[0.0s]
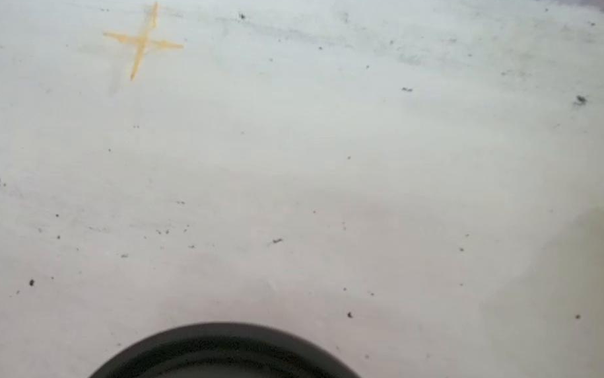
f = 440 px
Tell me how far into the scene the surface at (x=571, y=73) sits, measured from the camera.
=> 0.211 m
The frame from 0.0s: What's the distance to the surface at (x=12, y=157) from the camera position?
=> 0.177 m
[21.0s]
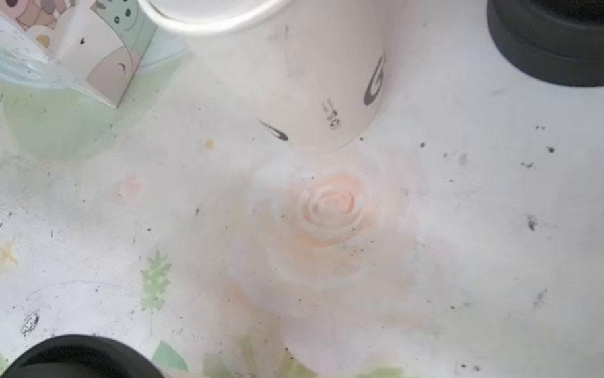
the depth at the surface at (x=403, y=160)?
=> 0.227 m
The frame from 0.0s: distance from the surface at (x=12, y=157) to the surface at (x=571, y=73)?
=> 0.232 m
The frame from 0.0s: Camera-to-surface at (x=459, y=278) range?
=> 0.167 m
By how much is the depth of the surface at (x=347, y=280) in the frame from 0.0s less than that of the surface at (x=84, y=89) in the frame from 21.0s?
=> 0.133 m
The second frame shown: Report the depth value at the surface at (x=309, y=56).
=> 0.171 m
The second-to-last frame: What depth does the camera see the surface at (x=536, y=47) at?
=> 0.215 m
